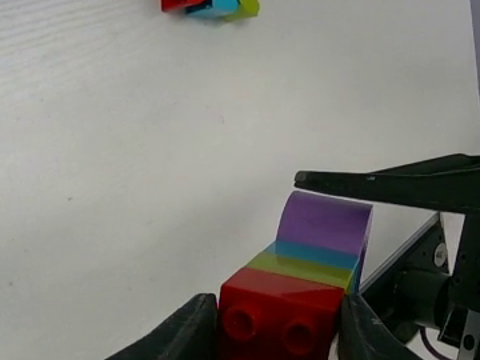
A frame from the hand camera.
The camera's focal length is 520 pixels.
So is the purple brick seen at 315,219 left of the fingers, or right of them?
That's right.
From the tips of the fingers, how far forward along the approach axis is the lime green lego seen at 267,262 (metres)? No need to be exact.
About 0.02 m, forward only.
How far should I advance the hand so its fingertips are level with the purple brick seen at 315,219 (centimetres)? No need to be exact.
Something like 5 cm.
